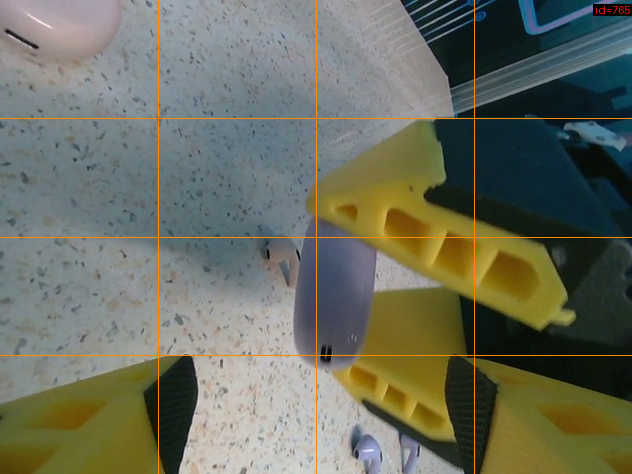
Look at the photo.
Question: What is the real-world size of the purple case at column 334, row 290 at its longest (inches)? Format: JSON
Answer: {"answer_in": 1.4}

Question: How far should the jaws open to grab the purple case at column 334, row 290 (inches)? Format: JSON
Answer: {"answer_in": 0.8}

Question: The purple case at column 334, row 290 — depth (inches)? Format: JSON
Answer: {"answer_in": 3.8}

